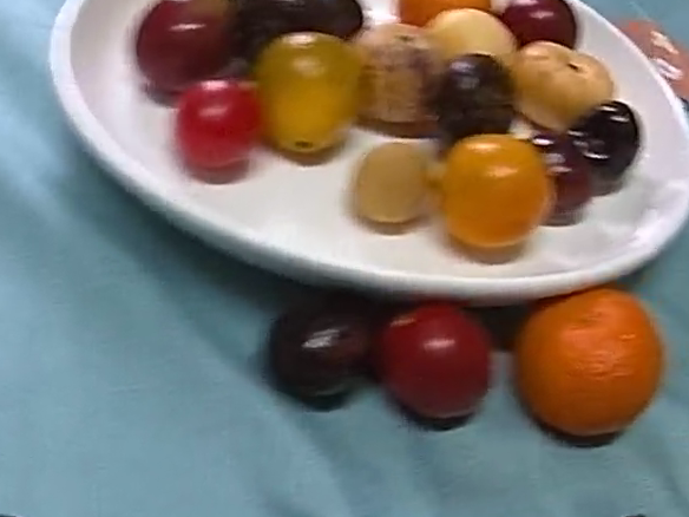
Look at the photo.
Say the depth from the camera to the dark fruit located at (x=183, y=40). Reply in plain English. As far as I can tell, the dark fruit located at (x=183, y=40) is 9.6 inches from the camera.
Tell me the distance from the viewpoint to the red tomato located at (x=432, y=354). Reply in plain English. In this image, the depth of the red tomato located at (x=432, y=354) is roughly 7.3 inches.
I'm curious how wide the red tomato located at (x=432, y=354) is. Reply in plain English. The physical width of the red tomato located at (x=432, y=354) comes out to 1.2 inches.
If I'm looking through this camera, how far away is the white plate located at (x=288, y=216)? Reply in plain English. The distance between the lens and the white plate located at (x=288, y=216) is 9.3 inches.
